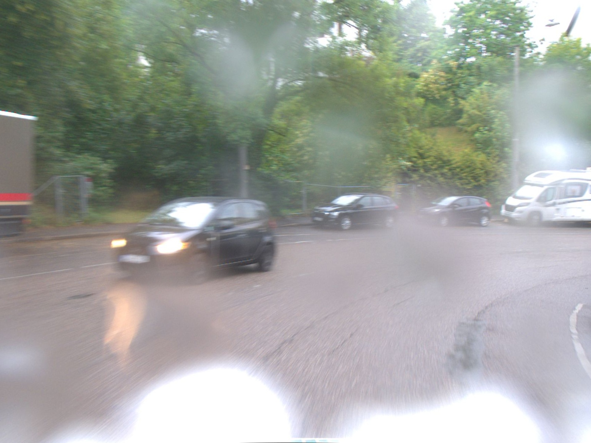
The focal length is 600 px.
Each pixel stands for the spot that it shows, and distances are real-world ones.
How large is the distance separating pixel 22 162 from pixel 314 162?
21.0 m

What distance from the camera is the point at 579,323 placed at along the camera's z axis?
32.0 feet

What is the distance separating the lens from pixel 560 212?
3087 cm

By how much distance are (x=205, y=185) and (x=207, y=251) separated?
52.3 ft

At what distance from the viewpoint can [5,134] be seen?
12640 millimetres

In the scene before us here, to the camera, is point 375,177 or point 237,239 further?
point 375,177

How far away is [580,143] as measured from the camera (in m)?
36.0

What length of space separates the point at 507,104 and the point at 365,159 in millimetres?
13527

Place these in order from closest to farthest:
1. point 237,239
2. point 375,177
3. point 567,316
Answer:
point 567,316 → point 237,239 → point 375,177

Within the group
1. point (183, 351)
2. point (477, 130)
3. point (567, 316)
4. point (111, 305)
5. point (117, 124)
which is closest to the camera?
point (183, 351)

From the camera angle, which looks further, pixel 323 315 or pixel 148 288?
pixel 148 288

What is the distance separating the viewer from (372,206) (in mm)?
25995

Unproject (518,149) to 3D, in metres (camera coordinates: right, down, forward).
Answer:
(12.84, -3.95, 34.57)

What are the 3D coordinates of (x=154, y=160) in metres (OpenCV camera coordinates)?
(-6.81, -2.84, 28.78)

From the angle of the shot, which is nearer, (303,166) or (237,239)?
(237,239)

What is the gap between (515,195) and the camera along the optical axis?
31817mm

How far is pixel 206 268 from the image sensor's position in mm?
11141

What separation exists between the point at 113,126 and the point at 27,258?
15.2 metres

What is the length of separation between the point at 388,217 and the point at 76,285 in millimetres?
18365

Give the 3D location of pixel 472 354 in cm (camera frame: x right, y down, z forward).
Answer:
(204, 146, 691)

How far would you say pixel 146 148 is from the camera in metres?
28.3

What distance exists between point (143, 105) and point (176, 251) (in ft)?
59.7

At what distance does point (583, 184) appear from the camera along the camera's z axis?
102ft
